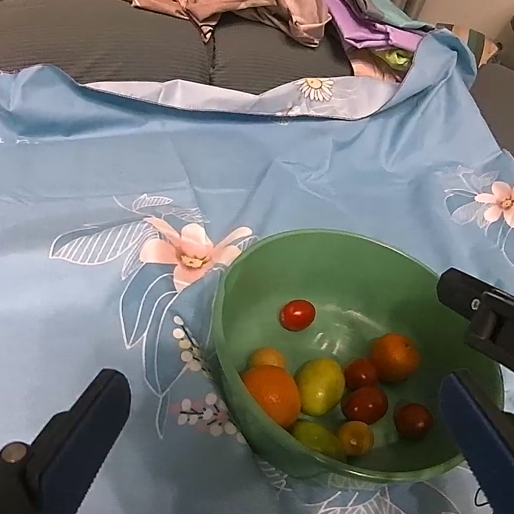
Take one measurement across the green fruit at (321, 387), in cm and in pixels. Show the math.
Real span ≈ 4.0 cm
Endpoints: (315, 358), (327, 413)
Span in the image = √((327 - 315)² + (413 - 358)²) = 56 px
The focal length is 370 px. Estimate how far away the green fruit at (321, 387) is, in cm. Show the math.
Distance from the camera = focal length × real span / span in the image = 370 × 4.0 / 56 = 26.4 cm
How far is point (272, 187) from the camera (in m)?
0.446
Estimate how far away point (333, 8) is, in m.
0.570
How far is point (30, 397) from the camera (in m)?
0.200
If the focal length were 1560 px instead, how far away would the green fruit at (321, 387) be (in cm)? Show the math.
Distance from the camera = focal length × real span / span in the image = 1560 × 4.0 / 56 = 111.4 cm
